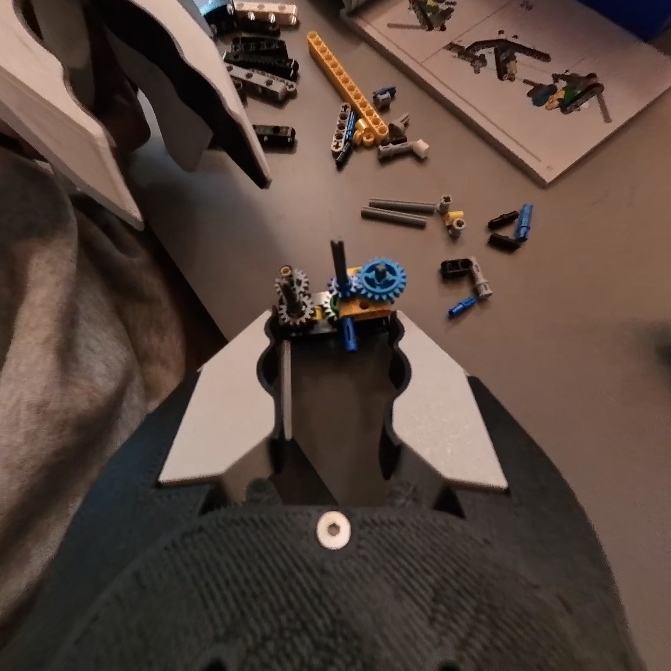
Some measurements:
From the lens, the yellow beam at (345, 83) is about nineteen centimetres away.
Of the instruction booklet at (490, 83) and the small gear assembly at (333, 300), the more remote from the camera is the instruction booklet.
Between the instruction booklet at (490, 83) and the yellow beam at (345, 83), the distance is ten centimetres.
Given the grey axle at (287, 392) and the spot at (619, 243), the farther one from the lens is the spot at (619, 243).
